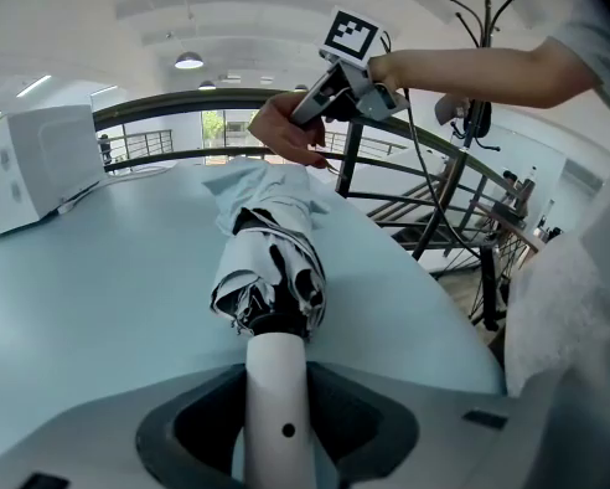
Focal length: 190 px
<question>Judge whether the point at [308, 139] lies more than 200 mm away from the camera. Return a boolean.</question>
<answer>true</answer>
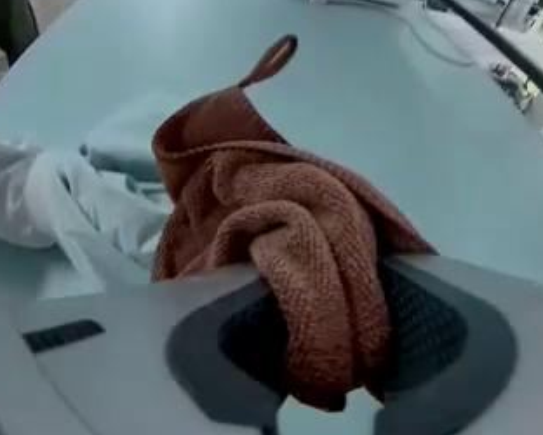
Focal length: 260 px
<question>Judge whether the point at [422, 192] lies more than 300 mm away from the camera. Return a boolean.</question>
<answer>false</answer>
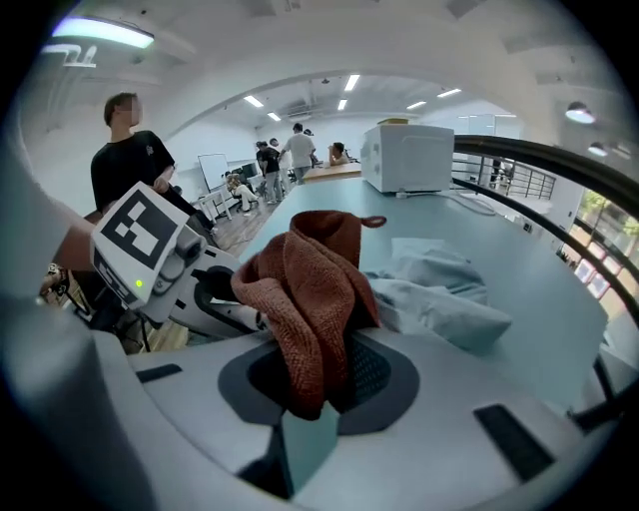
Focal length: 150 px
<question>Judge whether the point at [230, 158] lies more than 9000 mm away from the camera. Return a boolean.</question>
<answer>false</answer>
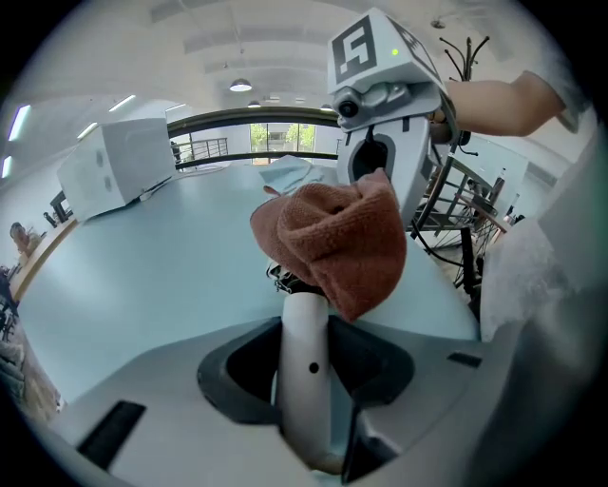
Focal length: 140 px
<question>Judge whether the point at [242, 222] lies more than 100 mm away from the camera. Return a boolean.</question>
<answer>true</answer>
